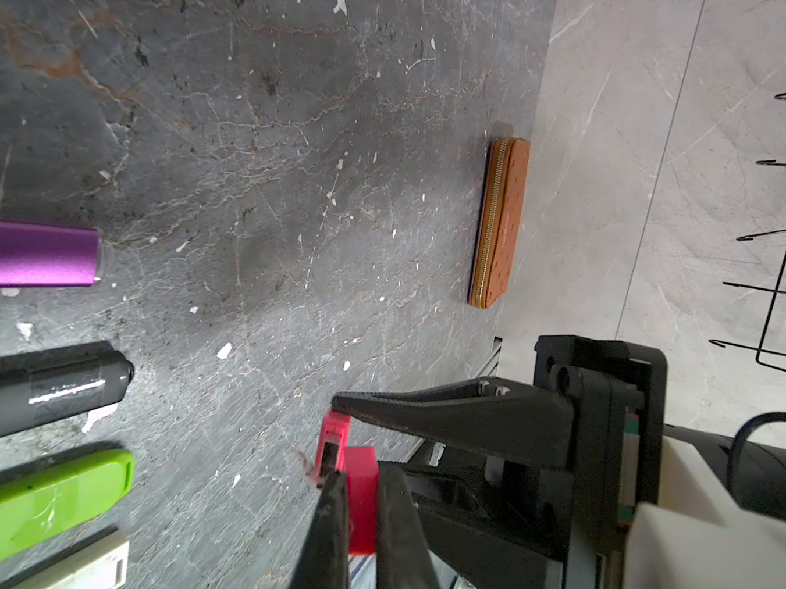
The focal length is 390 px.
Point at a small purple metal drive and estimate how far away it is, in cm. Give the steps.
Pixel: (11, 254)
Edges: (25, 285), (28, 223)
Size in pixels = √((28 - 25)² + (285 - 223)²) = 62 px
Actual size ≈ 1.6 cm
Distance from the camera = focal length × actual size / size in pixels = 390 × 1.6 / 62 = 10.1 cm
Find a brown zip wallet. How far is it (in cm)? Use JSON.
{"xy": [507, 169], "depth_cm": 43.7}
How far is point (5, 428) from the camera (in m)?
0.11
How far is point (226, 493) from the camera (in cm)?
20.0
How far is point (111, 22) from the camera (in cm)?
11.7
